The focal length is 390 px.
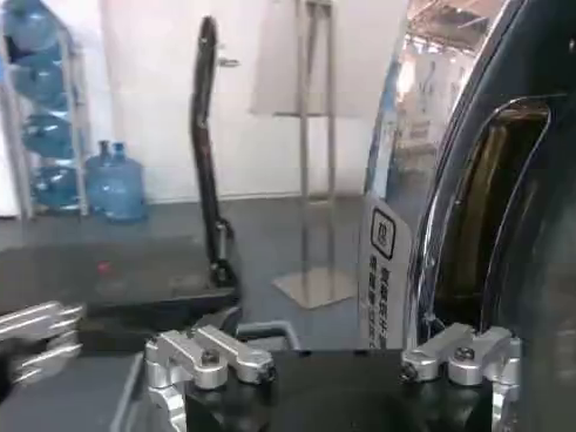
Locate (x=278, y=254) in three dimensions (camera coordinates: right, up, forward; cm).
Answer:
(-4.2, -18.1, 184.5)

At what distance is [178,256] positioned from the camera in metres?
1.257

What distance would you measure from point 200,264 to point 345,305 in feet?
1.635

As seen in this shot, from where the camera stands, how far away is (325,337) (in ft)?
3.638

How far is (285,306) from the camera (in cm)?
130.8

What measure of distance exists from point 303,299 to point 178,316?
1.625 ft

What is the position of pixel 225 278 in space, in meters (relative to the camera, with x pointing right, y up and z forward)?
(-0.165, -0.168, 1.048)

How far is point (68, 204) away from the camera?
2.565 meters

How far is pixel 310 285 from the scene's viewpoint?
1.465 meters

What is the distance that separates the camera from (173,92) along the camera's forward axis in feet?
9.296

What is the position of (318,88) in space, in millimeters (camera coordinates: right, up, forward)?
(115, 472, 1449)

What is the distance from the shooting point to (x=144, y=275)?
110.5 cm

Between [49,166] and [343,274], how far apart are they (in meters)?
2.032

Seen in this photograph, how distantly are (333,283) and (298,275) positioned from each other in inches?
6.49

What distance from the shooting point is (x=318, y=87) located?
1447 millimetres

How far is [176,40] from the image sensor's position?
109.16 inches

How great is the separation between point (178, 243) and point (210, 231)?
419mm

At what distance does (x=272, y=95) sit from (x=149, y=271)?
72.8 centimetres
